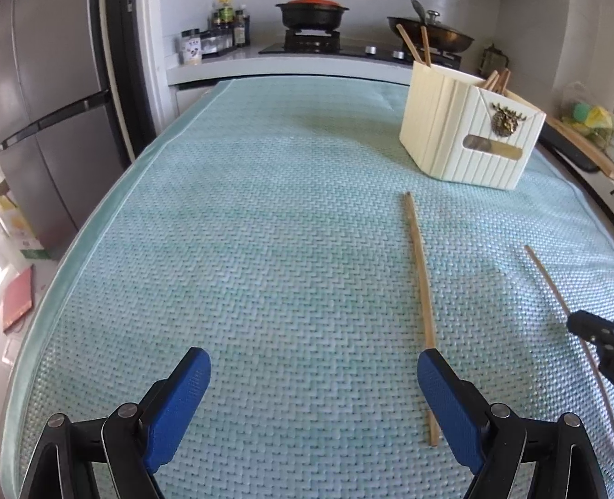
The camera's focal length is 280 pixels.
What is the Euclidean distance between pixel (293, 165) and the green mat at (269, 255)?
a. 137 millimeters b. 292 millimeters
a

depth of the green mat at (269, 255)
a. 443 millimeters b. 213 millimeters
b

Is the gap between the camera and pixel (404, 75) smaller than 400 millimeters?
a. No b. Yes
a

Which sits closer to the camera, pixel (157, 389) or pixel (391, 232), in this frame?
a. pixel (391, 232) b. pixel (157, 389)
b

Need the farther of pixel (451, 494) and pixel (441, 71) from the camera.
a. pixel (441, 71) b. pixel (451, 494)
a

Give the depth of pixel (293, 165) relative to the camera.
a. 308 millimeters b. 177 millimeters c. 102 millimeters
a

What is the depth value of pixel (395, 176)?
a. 303 millimeters b. 159 millimeters
a

How far is pixel (395, 176) from pixel (404, 75)?
a. 521 millimeters b. 1064 millimeters
a

